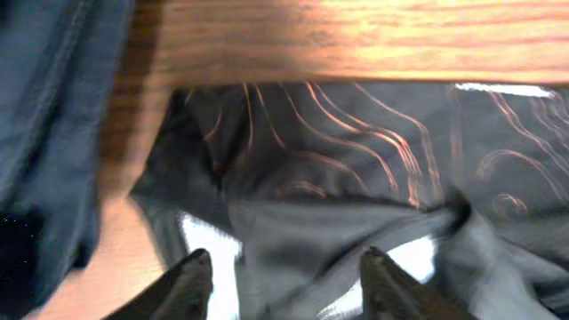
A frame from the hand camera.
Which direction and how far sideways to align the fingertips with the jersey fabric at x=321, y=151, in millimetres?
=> Right by 19 millimetres.
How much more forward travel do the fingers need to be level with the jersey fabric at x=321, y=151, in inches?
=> 2.7 inches.
